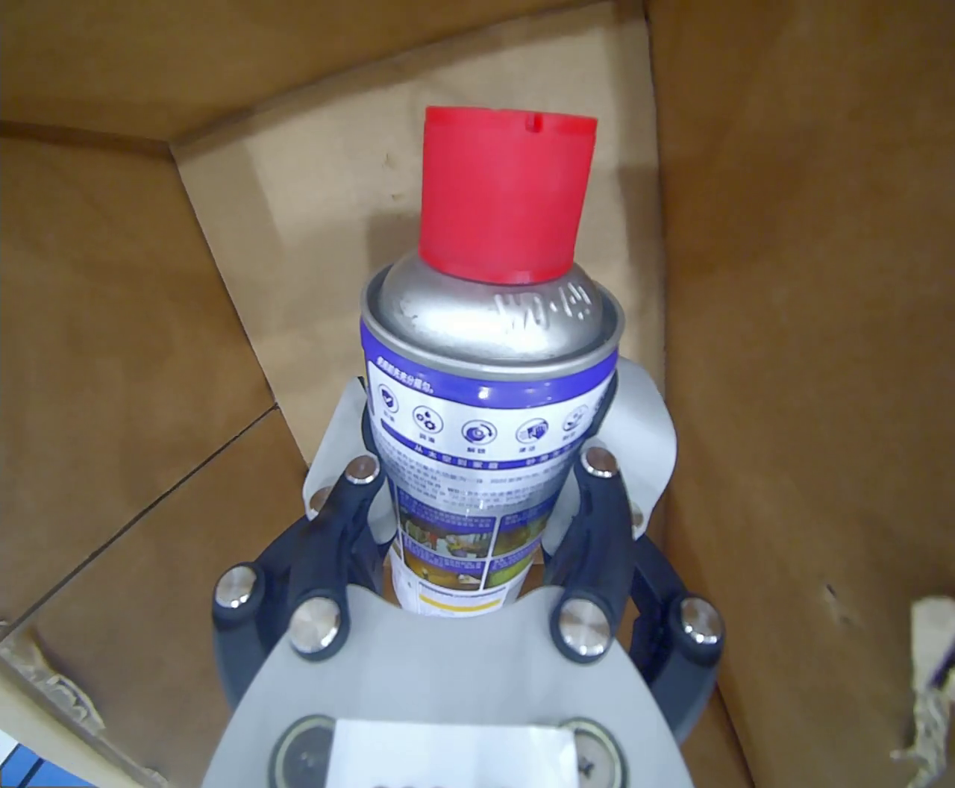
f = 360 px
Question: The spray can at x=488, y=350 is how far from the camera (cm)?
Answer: 6.8

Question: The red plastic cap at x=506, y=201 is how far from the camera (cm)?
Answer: 6.3

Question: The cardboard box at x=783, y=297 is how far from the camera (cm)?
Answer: 8.4

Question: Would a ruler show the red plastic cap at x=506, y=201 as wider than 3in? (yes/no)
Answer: No.

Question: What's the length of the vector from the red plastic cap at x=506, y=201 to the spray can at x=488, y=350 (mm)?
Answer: 27

